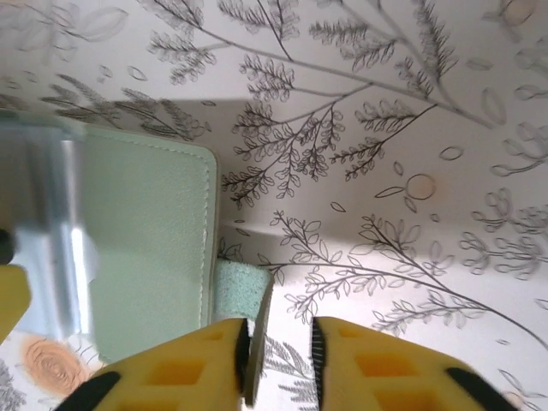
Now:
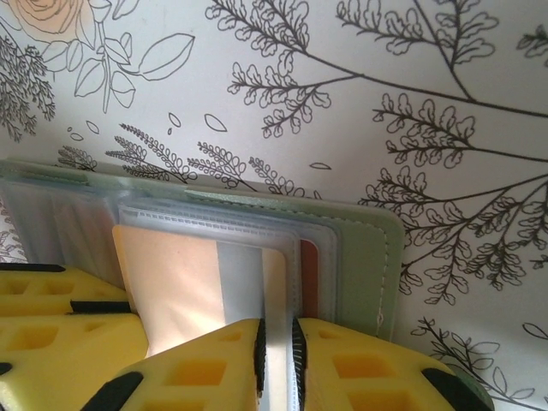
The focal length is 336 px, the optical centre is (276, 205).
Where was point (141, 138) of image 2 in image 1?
[77, 86]
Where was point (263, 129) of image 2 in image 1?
[172, 79]
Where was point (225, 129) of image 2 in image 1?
[145, 78]
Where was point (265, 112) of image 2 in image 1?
[174, 67]
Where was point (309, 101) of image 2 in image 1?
[203, 60]
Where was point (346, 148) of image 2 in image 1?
[225, 91]
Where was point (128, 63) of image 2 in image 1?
[73, 27]
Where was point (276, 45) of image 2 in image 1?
[182, 22]
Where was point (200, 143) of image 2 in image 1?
[125, 89]
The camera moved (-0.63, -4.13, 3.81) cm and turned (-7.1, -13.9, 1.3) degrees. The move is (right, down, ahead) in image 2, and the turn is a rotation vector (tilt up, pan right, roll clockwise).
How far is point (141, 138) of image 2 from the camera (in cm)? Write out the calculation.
Match in image 1: (77, 86)
Lens distortion: small
With the camera's turn undone = (77, 86) rotated by (7.1, 13.9, -1.3) degrees = (165, 56)
Disparity in y = 56 − 138 = -82 px
Pixels from centre = 56 − 205 = -149 px
Depth = (focal length × move down − pixels from centre × move ahead) ÷ disparity = (336 × (-4.13) − (-149) × 3.81) ÷ (-82) = (-1387.68 − (-567.69)) ÷ (-82) = -819.99 ÷ (-82) = 10.0 cm
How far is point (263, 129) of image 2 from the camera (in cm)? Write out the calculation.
Match in image 1: (172, 79)
Lens distortion: small
With the camera's turn undone = (172, 79) rotated by (7.1, 13.9, -1.3) degrees = (250, 38)
Disparity in y = 38 − 129 = -91 px
Pixels from centre = 38 − 205 = -167 px
Depth = (focal length × move down − pixels from centre × move ahead) ÷ disparity = (336 × (-4.13) − (-167) × 3.81) ÷ (-91) = (-1387.68 − (-636.27)) ÷ (-91) = -751.41 ÷ (-91) = 8.3 cm
